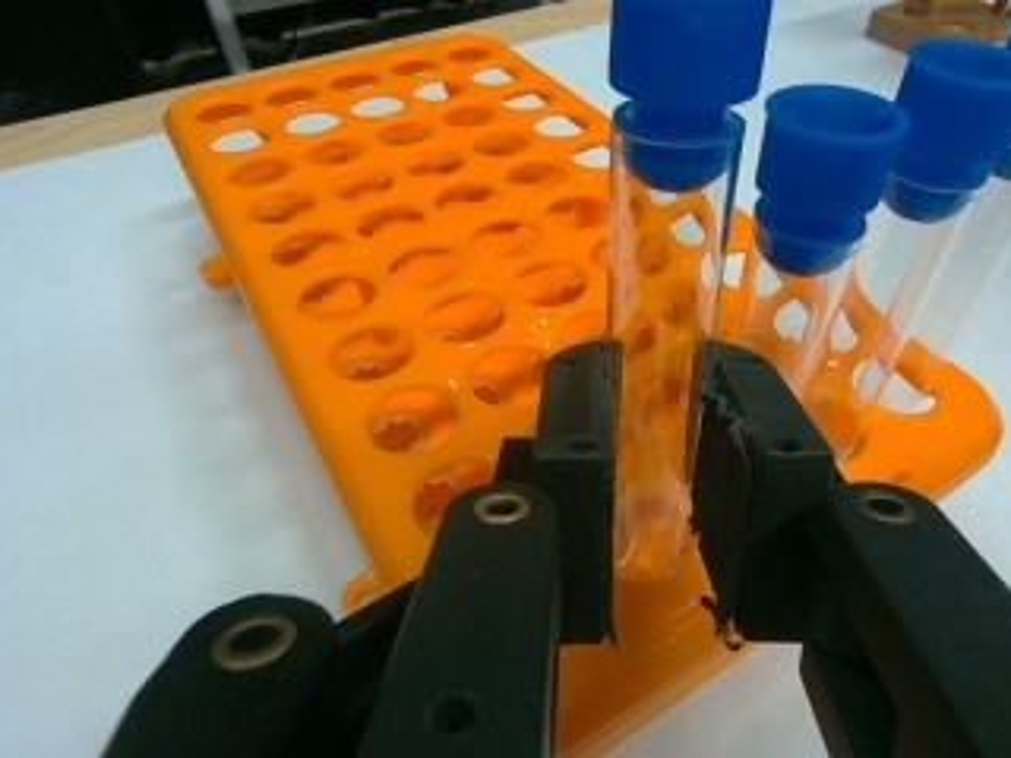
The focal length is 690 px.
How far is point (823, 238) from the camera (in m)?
0.085
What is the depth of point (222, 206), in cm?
18.9
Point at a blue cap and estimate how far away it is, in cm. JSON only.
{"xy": [835, 131], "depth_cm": 7.9}
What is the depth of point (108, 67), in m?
1.342
